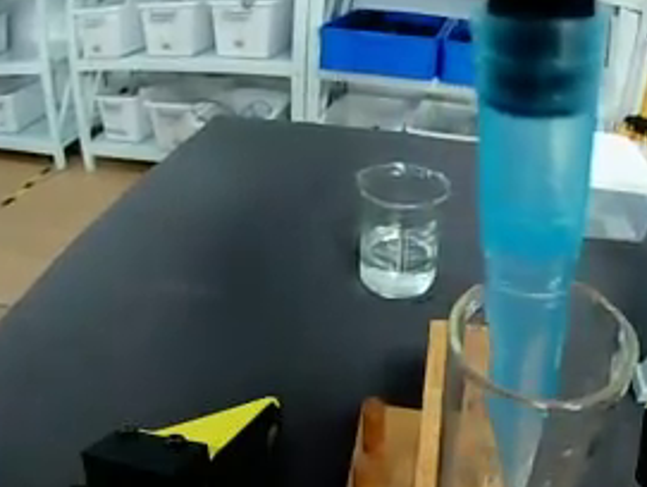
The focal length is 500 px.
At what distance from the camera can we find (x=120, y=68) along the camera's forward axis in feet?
6.516

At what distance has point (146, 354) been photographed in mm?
329

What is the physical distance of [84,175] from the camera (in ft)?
7.497

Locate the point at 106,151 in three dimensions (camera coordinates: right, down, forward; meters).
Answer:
(-1.085, -0.422, 2.276)

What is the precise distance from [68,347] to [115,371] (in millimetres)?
51

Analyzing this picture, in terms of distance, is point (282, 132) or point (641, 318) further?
point (282, 132)

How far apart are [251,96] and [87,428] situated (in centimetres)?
198.3

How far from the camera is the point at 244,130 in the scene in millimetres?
654

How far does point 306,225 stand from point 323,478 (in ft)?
0.823

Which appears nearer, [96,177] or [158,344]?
[158,344]

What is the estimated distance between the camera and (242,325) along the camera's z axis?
1.155 ft

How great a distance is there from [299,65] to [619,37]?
1317 millimetres

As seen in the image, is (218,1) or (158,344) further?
(218,1)

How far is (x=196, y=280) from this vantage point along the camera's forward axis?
396mm

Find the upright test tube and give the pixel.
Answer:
(581, 416)

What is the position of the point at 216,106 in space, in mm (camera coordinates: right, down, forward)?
(-468, -555, 2024)

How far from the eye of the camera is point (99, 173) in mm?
2286

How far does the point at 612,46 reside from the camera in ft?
5.693
